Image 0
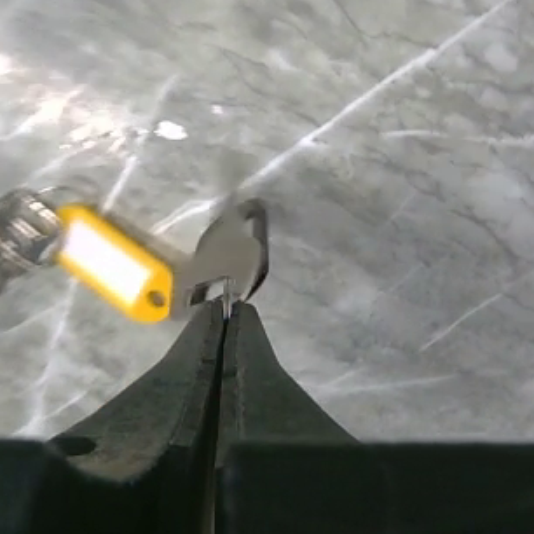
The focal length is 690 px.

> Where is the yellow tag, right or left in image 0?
left
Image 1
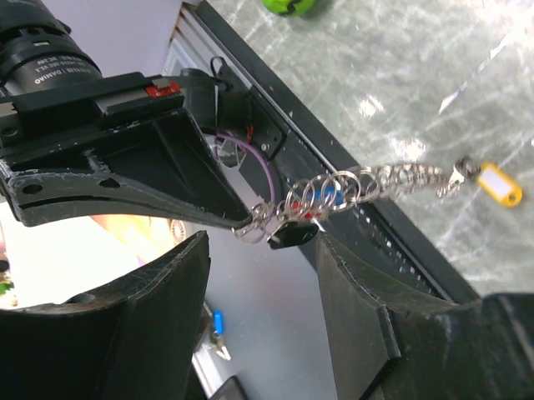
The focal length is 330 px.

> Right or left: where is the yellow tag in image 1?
right
